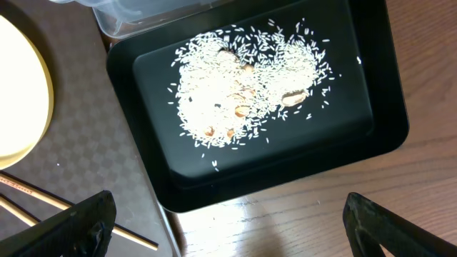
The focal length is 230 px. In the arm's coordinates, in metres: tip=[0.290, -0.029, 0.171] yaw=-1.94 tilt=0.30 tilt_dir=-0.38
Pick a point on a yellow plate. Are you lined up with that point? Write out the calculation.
Yellow plate: pixel (26, 84)
Spot straight below the gripper: (226, 137)
Gap right in the image: about -0.230 m
Gap up in the image: about 0.060 m
Image right, in the arm's axes = (cos(yaw), sin(yaw)) = (cos(-1.94), sin(-1.94)) = (-0.361, -0.933)
Image up, in the arm's axes = (-sin(yaw), cos(yaw)) = (0.933, -0.361)
Move = gap right * image right + gap up * image up = -0.230 * (-0.361, -0.933) + 0.060 * (0.933, -0.361) = (0.139, 0.193) m
Target = tip + move = (0.290, -0.029) + (0.139, 0.193) = (0.429, 0.164) m
Distance to move = sqrt(0.139^2 + 0.193^2) = 0.238 m
Lined up (within 0.02 m)? 0.238 >= 0.02, so no
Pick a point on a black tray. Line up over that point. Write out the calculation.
Black tray: pixel (354, 130)
Spot straight below the gripper: (226, 137)
Gap right in the image: about 0.152 m
Gap up in the image: about 0.009 m
Image right, in the arm's axes = (cos(yaw), sin(yaw)) = (cos(-1.94), sin(-1.94)) = (-0.361, -0.933)
Image up, in the arm's axes = (-sin(yaw), cos(yaw)) = (0.933, -0.361)
Move = gap right * image right + gap up * image up = 0.152 * (-0.361, -0.933) + 0.009 * (0.933, -0.361) = (-0.046, -0.145) m
Target = tip + move = (0.290, -0.029) + (-0.046, -0.145) = (0.244, -0.174) m
Distance to move = sqrt((-0.046)^2 + (-0.145)^2) = 0.152 m
Lined up before moving (within 0.02 m)? 0.152 >= 0.02, so no
